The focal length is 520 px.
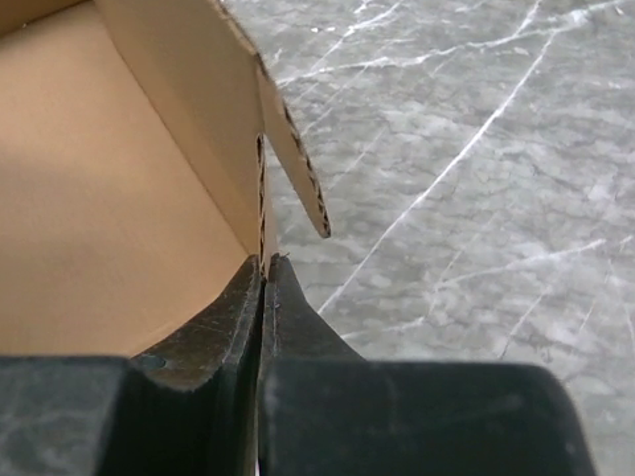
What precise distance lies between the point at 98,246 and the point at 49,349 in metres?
0.052

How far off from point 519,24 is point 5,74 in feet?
1.047

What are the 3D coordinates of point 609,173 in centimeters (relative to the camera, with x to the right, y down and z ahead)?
(16.0, -3.6, 29.2)

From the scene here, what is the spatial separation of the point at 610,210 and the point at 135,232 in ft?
0.811

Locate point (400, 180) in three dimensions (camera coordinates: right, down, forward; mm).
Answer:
(44, -31, 284)

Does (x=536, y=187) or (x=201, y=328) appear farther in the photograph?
(x=536, y=187)

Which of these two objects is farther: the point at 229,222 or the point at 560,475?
the point at 229,222

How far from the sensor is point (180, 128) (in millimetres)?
262

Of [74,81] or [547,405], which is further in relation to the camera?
[74,81]

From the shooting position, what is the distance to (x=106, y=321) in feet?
0.788

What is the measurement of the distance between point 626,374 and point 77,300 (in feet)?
0.834

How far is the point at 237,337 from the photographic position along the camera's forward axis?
8.8 centimetres

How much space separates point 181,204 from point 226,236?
0.096 ft

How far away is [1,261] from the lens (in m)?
0.246

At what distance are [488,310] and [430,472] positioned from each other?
236 mm

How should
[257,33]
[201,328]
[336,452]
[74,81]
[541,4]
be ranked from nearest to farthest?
[336,452] < [201,328] < [74,81] < [257,33] < [541,4]

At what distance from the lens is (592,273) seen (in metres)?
0.266

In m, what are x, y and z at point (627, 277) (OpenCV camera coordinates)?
(0.152, 0.019, 0.265)

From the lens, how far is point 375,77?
31.6 centimetres

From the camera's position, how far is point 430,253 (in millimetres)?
266

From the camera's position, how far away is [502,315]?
0.831 feet

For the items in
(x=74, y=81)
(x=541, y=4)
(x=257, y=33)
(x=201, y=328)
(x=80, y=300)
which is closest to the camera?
(x=201, y=328)

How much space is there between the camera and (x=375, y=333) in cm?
24.6
